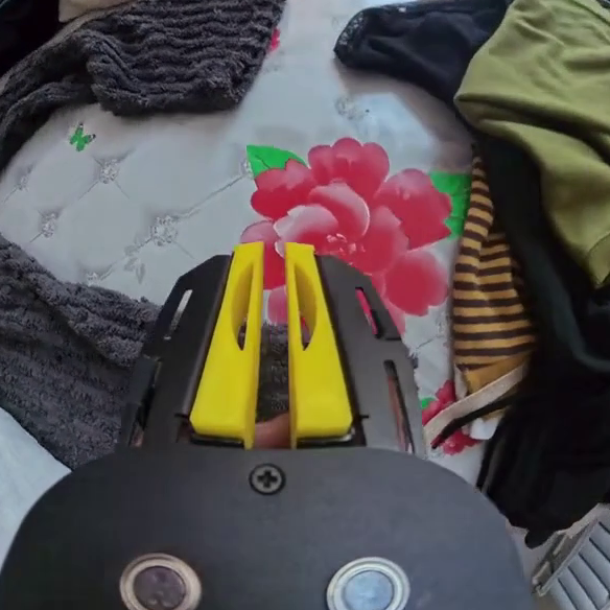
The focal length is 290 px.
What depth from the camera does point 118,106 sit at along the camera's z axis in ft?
0.890

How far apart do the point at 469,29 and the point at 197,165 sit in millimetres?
354

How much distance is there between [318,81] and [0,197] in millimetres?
565

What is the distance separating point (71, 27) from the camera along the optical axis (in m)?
0.282

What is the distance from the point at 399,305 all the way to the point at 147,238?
0.281 metres

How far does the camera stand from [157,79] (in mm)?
269

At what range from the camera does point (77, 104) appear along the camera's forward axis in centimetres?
29.3

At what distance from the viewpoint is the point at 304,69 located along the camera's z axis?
0.905 ft

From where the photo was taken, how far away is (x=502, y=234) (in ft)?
0.840

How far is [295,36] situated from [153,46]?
0.197 meters

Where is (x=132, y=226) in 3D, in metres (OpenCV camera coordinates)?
(-0.202, -0.088, 0.297)

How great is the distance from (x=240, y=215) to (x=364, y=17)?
30.2cm

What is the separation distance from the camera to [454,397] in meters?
0.288

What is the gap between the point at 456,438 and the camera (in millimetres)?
291

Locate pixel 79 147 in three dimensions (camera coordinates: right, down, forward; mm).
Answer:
(-318, -217, 296)

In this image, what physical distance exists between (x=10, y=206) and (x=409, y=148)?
1.981 feet

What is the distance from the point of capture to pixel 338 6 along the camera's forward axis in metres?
0.262

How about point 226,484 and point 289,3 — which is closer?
point 226,484

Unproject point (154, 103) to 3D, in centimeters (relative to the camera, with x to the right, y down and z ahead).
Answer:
(-17.8, -24.2, 26.9)

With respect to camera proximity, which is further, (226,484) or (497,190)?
(497,190)

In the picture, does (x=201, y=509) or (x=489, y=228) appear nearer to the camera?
(x=201, y=509)
